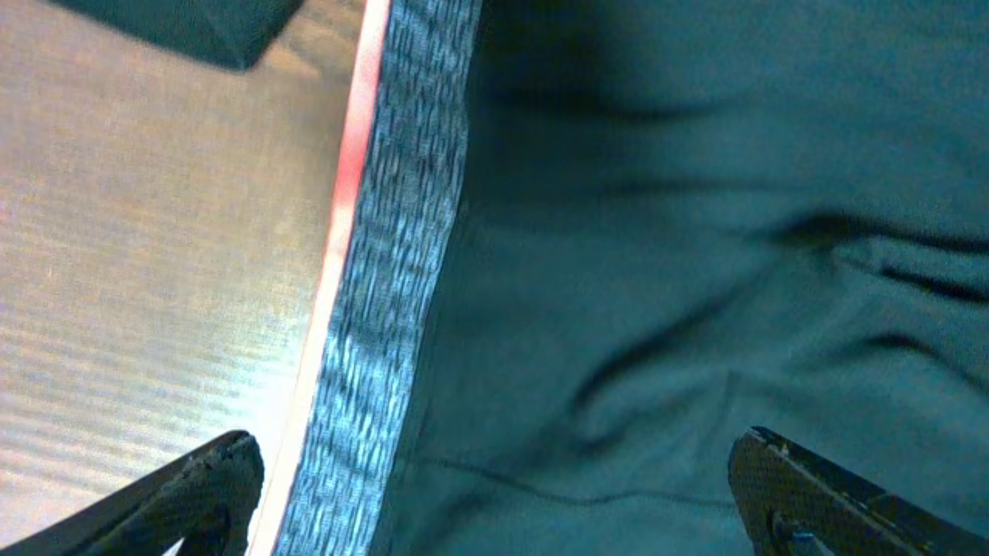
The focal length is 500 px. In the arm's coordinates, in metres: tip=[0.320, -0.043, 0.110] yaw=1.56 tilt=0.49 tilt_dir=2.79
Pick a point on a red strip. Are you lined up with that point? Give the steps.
Red strip: at (359, 122)
Going straight down, the gripper lands at: (447, 361)
Error right in the picture ≈ -0.036 m
Error up in the picture ≈ 0.096 m
Picture right, in the arm's axes = (cos(yaw), sin(yaw)) = (cos(1.56), sin(1.56)) = (0.011, 1.000)
Picture up, in the arm's axes = (-sin(yaw), cos(yaw)) = (-1.000, 0.011)
Move = error right * picture right + error up * picture up = -0.036 * (0.011, 1.000) + 0.096 * (-1.000, 0.011) = (-0.096, -0.035) m
Goal = tip + move = (0.320, -0.043) + (-0.096, -0.035) = (0.224, -0.078) m
Distance to move = sqrt((-0.096)^2 + (-0.035)^2) = 0.102 m
Lined up (within 0.02 m)? 0.102 >= 0.02, so no
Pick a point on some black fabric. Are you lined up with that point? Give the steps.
Black fabric: at (716, 275)
Going straight down, the gripper lands at: (447, 361)
Error right in the picture ≈ 0.123 m
Error up in the picture ≈ 0.037 m
Picture right, in the arm's axes = (cos(yaw), sin(yaw)) = (cos(1.56), sin(1.56)) = (0.011, 1.000)
Picture up, in the arm's axes = (-sin(yaw), cos(yaw)) = (-1.000, 0.011)
Move = error right * picture right + error up * picture up = 0.123 * (0.011, 1.000) + 0.037 * (-1.000, 0.011) = (-0.036, 0.123) m
Goal = tip + move = (0.320, -0.043) + (-0.036, 0.123) = (0.284, 0.080) m
Distance to move = sqrt((-0.036)^2 + 0.123^2) = 0.128 m
Lined up (within 0.02 m)? 0.128 >= 0.02, so no
